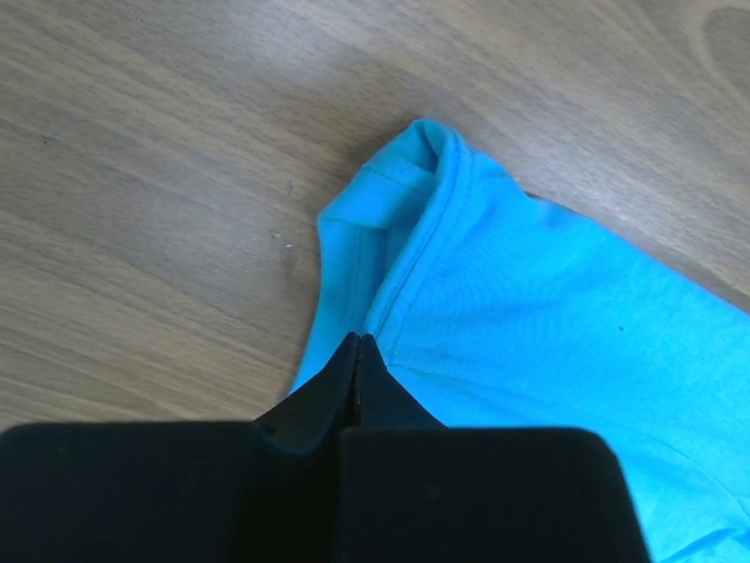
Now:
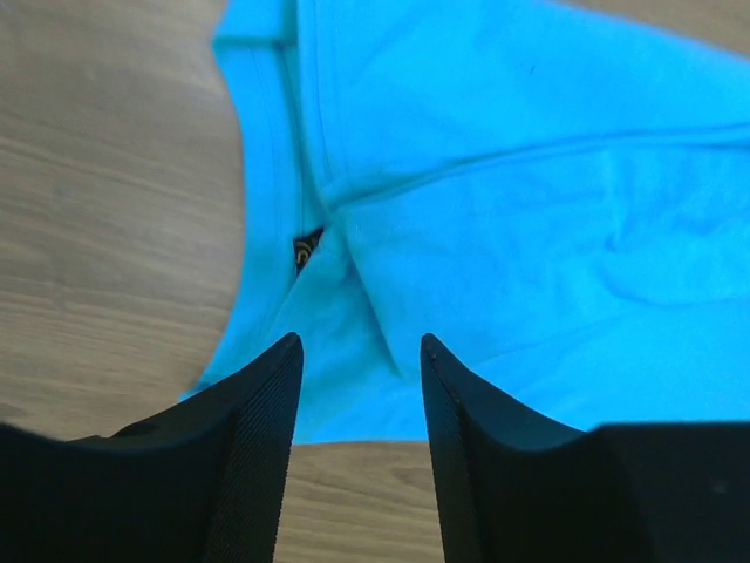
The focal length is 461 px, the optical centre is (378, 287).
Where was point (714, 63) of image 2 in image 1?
out of view
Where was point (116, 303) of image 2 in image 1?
hidden
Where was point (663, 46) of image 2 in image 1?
out of view
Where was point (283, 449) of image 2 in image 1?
on the gripper
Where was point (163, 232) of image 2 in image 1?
hidden
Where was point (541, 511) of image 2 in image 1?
on the gripper
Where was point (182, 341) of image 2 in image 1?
hidden
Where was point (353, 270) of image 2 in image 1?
hidden
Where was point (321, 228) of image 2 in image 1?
hidden
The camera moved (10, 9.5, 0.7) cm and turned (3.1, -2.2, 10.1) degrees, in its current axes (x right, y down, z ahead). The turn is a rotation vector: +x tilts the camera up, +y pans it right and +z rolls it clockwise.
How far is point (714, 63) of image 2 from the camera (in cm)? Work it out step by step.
Same point in image 1: out of view, so can't triangulate
Depth by eye ≈ 16.7 cm
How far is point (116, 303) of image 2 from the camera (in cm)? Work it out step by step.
Same point in image 1: hidden, so can't triangulate
Depth by eye ≈ 19.1 cm
